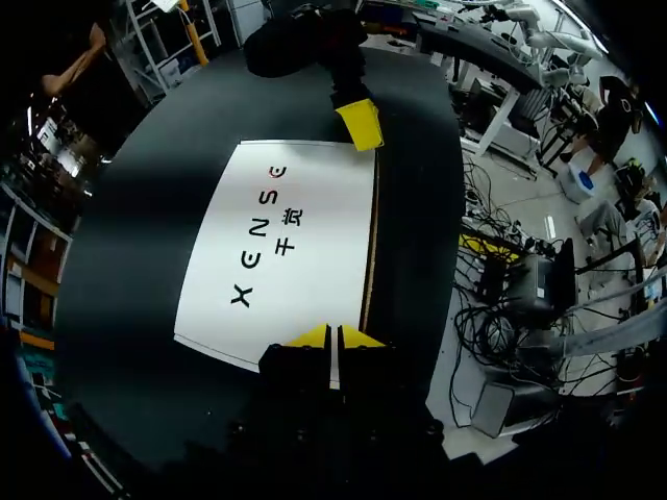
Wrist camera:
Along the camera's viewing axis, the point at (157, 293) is 7.0 in out.
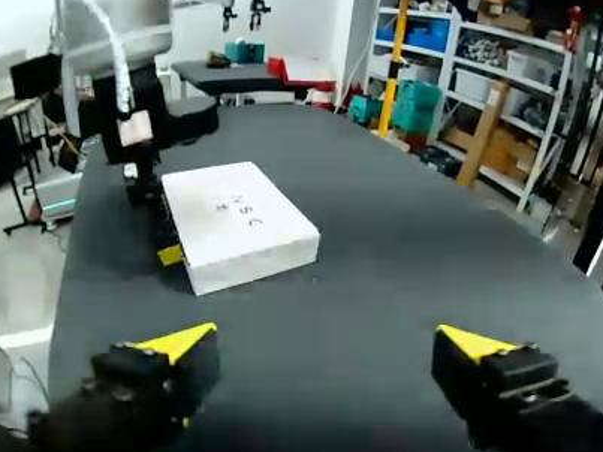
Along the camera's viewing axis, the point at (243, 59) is 82.9 in out.
